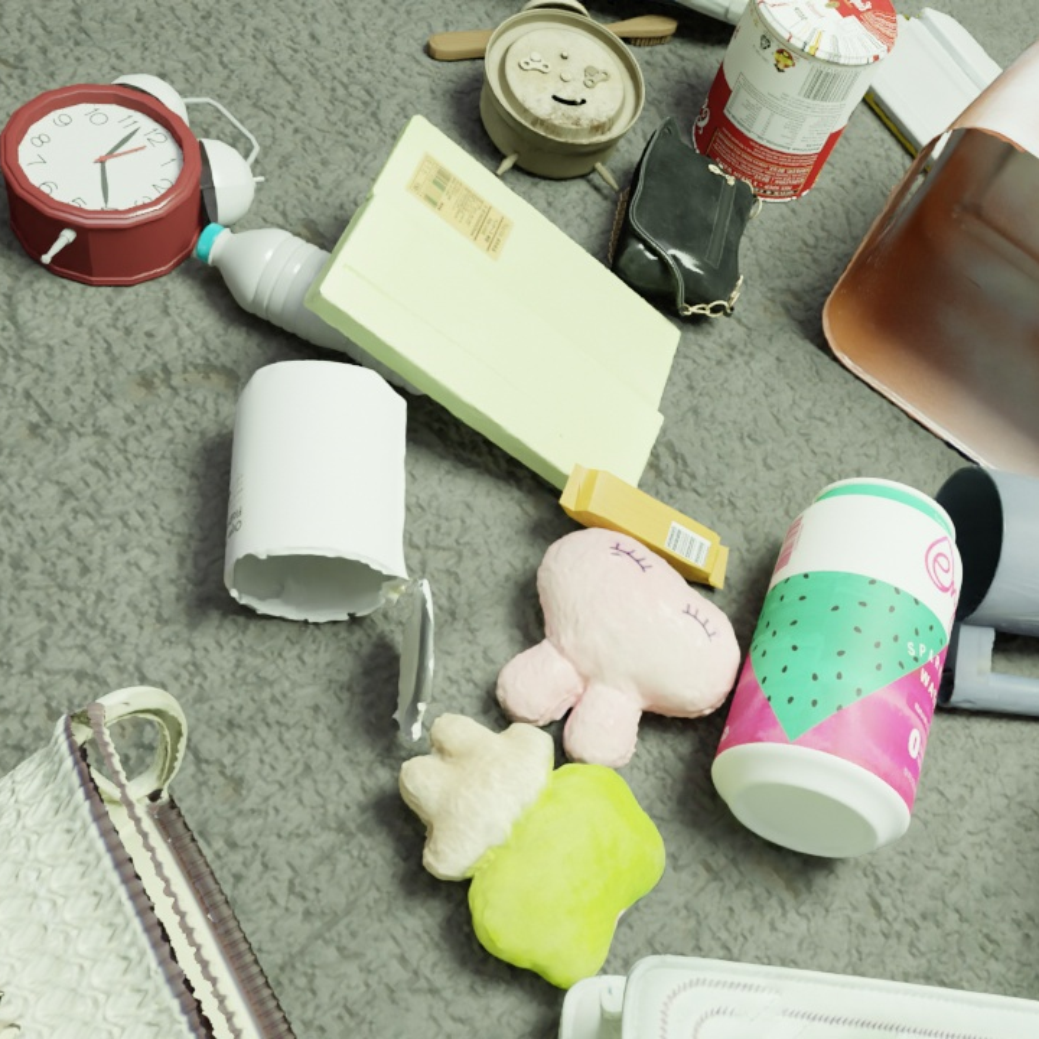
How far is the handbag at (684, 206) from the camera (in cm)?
75.2
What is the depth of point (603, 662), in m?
0.583
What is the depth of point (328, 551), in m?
0.534
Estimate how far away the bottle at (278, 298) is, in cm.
65.9
